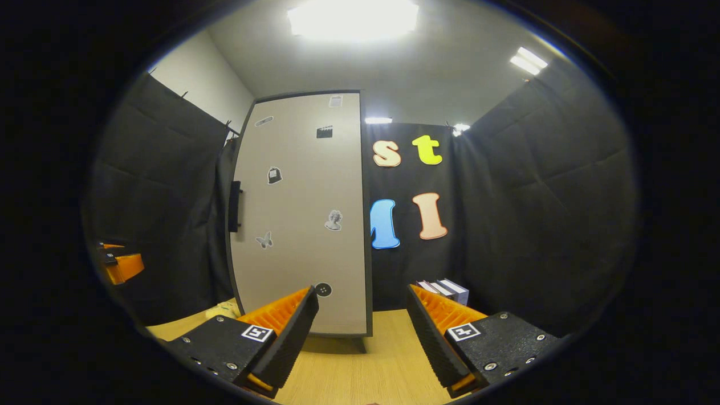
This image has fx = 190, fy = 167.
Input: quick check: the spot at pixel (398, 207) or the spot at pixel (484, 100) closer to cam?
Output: the spot at pixel (398, 207)
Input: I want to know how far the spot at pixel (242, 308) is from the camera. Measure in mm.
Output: about 348 millimeters
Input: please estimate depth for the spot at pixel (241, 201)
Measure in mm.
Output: about 415 millimeters
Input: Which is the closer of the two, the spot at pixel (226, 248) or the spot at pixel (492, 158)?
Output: the spot at pixel (226, 248)
